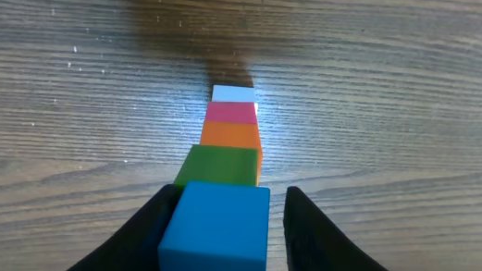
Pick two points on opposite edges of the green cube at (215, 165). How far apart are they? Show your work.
Physical size ≈ 2.5 cm
Edge pixels: (183, 165), (256, 165)
Size in pixels = 256 - 183 = 73 px
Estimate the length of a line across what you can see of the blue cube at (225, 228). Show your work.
Physical size ≈ 2.5 cm
Edge pixels: (168, 225), (267, 231)
Size in pixels = √((267 - 168)² + (231 - 225)²) = 99 px
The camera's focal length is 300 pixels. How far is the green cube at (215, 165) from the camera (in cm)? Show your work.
Distance from the camera = focal length · physical size / size in pixels = 300 · 2.5 / 73 = 10.3 cm
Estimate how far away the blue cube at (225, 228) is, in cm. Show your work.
Distance from the camera = focal length · physical size / size in pixels = 300 · 2.5 / 99 = 7.6 cm
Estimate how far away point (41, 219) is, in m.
0.229
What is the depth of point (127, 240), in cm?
6.5
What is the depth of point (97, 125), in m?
0.200
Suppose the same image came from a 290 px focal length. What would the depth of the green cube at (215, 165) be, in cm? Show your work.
Distance from the camera = focal length · physical size / size in pixels = 290 · 2.5 / 73 = 9.9 cm
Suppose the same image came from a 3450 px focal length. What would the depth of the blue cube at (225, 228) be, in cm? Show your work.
Distance from the camera = focal length · physical size / size in pixels = 3450 · 2.5 / 99 = 87.1 cm
